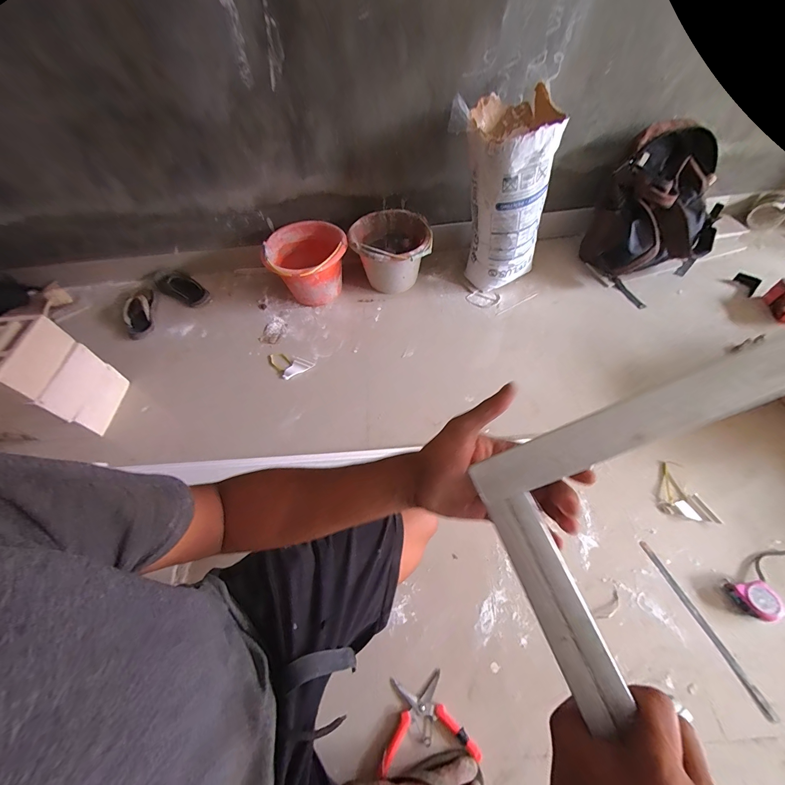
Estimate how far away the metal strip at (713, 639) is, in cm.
65.2
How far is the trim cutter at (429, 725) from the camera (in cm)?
59.4
